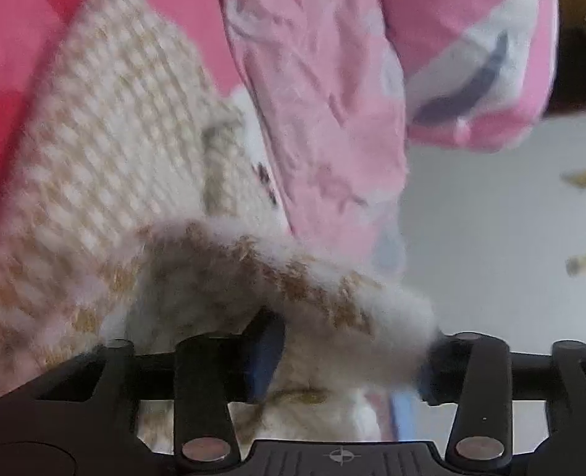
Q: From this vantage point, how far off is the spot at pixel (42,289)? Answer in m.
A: Its depth is about 0.129 m.
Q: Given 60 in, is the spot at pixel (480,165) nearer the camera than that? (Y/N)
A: N
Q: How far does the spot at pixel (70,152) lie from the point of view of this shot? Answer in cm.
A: I'd say 14.8 cm.
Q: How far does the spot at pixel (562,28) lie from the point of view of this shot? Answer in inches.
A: 89.9 in or so.
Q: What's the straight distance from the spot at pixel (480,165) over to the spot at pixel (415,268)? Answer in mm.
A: Close to 596 mm.
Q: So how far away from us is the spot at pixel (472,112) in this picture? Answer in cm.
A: It's roughly 71.2 cm from the lens.
